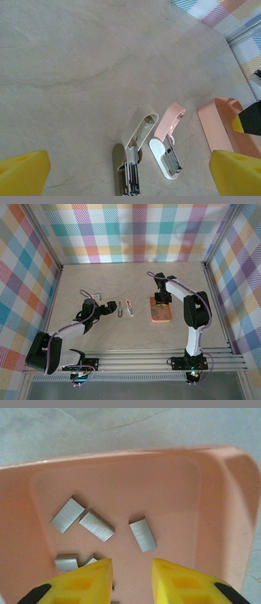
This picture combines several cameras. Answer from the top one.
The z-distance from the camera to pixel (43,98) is 17.6 cm.
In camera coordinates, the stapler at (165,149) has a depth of 21.4 cm.
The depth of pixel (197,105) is 35.2 cm.
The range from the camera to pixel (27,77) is 17.6 cm.
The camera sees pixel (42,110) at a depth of 17.1 cm.
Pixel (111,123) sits 21.2 cm from the camera.
